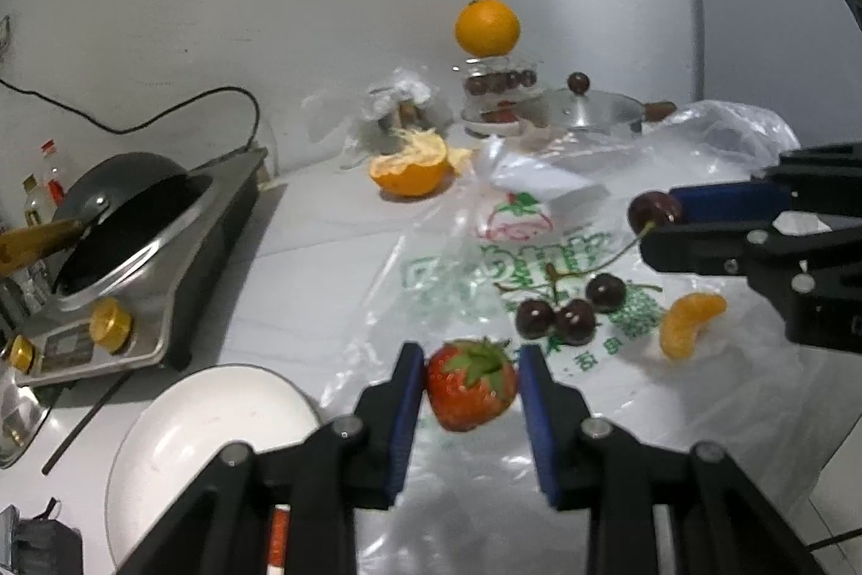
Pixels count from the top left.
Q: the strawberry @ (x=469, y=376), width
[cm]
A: Roughly 3 cm.
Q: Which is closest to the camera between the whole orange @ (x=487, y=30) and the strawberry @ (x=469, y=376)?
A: The strawberry.
